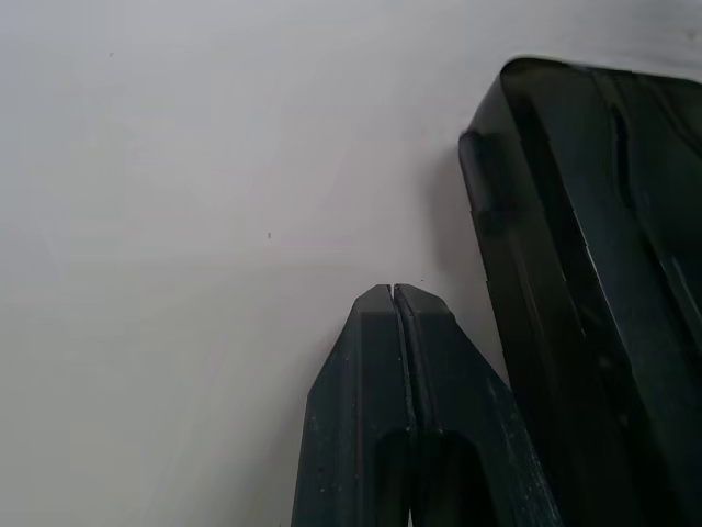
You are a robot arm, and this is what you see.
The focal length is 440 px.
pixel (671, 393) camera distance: 7 cm.
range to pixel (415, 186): 12 cm.
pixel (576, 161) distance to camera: 9 cm.
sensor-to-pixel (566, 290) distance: 8 cm.
